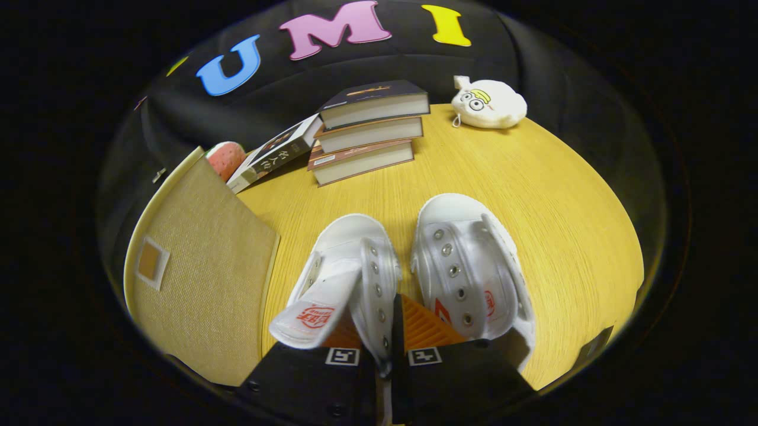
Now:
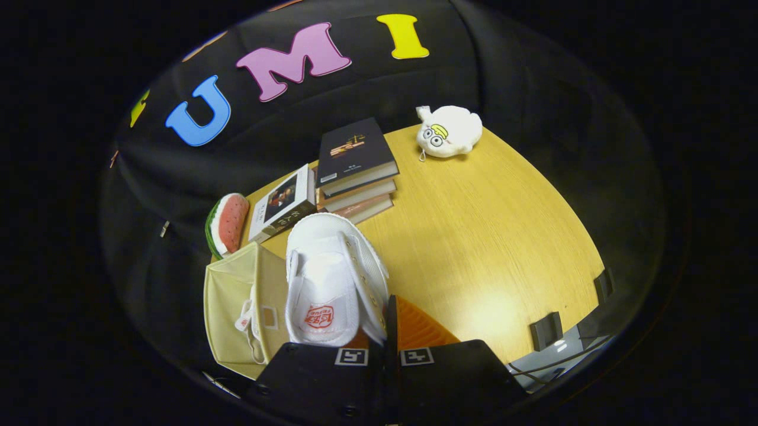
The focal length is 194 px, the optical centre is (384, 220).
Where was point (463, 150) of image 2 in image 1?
[507, 120]
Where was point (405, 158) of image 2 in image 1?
[435, 124]
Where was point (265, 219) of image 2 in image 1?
[250, 163]
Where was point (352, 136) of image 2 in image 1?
[376, 86]
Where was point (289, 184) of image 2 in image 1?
[290, 131]
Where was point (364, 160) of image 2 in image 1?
[385, 95]
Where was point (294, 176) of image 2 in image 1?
[298, 124]
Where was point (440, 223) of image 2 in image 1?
[479, 187]
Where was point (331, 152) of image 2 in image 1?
[348, 94]
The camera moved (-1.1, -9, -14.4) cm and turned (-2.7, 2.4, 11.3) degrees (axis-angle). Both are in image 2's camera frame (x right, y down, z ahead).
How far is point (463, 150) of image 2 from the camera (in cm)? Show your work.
In image 1: (507, 120)
Lens distortion: too large to triangulate
Depth by eye ≈ 42.3 cm
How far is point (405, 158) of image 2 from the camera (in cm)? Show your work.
In image 1: (435, 124)
Lens distortion: too large to triangulate
Depth by eye ≈ 52.0 cm
